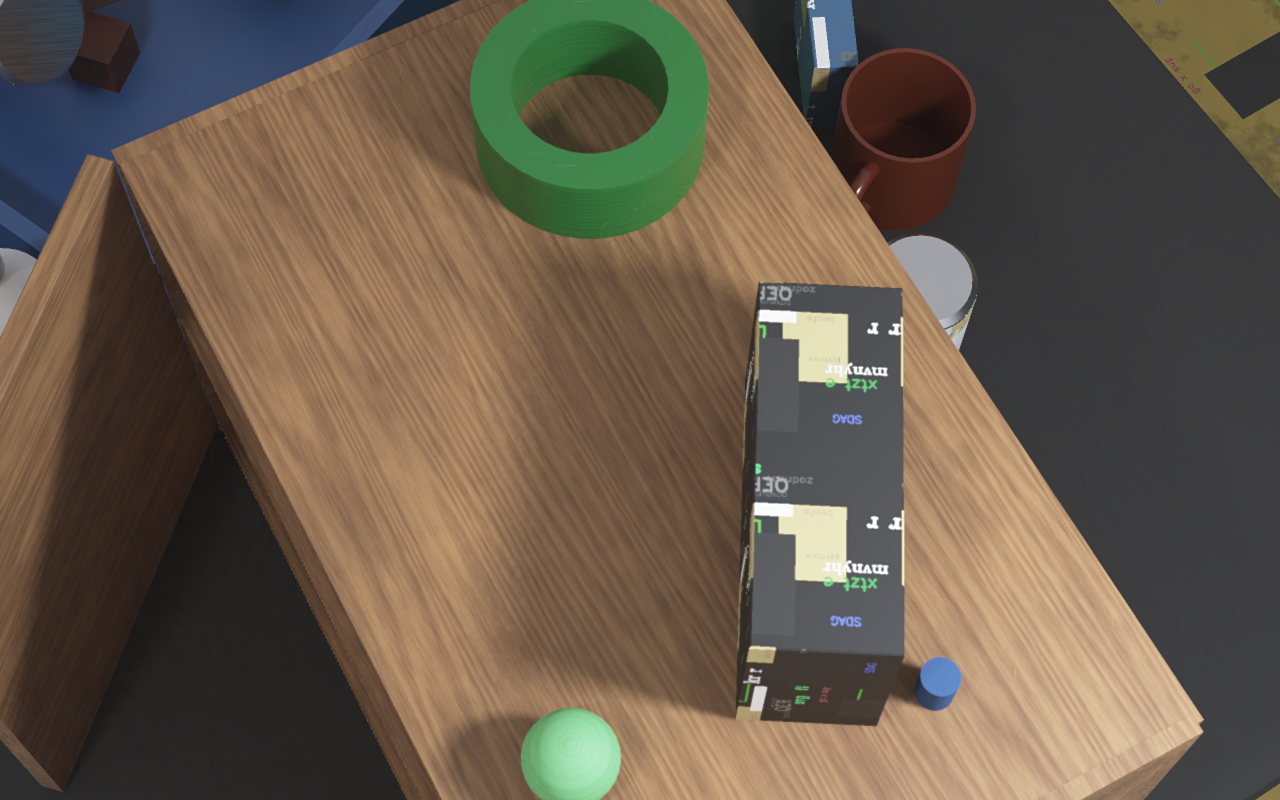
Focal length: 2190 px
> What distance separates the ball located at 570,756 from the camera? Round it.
3 ft
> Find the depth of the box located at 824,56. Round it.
5 ft
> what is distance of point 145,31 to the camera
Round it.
5 ft
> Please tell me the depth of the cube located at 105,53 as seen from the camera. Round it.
5 ft
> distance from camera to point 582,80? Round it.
4 ft
